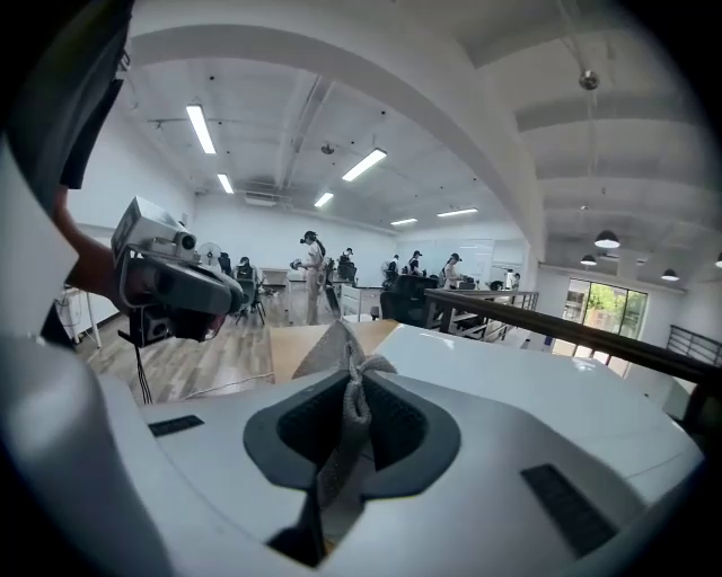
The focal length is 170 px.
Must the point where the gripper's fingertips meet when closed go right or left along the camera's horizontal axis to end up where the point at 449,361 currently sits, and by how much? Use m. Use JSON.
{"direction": "right", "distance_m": 0.131}

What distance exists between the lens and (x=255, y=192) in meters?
4.13

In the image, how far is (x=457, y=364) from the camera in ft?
0.68

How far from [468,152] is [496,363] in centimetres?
163.7

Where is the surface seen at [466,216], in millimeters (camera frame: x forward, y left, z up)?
(4737, -3328, 2237)

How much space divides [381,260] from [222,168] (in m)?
5.83

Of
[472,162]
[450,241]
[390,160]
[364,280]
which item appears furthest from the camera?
[364,280]

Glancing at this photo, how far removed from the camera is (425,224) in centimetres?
578.5

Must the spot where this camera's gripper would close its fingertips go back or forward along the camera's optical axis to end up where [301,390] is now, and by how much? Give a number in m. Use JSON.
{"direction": "back", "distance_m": 0.030}

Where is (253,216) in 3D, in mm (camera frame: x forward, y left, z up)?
(4611, 3411, 2198)

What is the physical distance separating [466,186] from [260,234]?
631.7 cm

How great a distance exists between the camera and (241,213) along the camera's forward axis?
14.558 feet

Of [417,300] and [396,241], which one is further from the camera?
[396,241]

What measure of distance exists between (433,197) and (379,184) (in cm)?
186.3

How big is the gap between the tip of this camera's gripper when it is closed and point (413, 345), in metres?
0.18

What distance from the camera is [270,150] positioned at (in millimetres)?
2802

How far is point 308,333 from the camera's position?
820 mm

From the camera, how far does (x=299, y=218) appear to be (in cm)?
523.9

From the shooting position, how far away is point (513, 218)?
2036 millimetres

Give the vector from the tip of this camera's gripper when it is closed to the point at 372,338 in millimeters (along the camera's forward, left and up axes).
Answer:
(745, -62, -212)

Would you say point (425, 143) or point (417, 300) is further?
point (425, 143)

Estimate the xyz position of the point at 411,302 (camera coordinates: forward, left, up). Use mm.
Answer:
(1225, -361, -116)

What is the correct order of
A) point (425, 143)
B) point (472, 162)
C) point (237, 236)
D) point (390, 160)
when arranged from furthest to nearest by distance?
point (237, 236), point (390, 160), point (425, 143), point (472, 162)

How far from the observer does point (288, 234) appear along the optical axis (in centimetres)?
515.4

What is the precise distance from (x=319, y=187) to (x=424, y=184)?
124.32 inches

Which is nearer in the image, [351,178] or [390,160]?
[351,178]

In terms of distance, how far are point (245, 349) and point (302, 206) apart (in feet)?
15.66
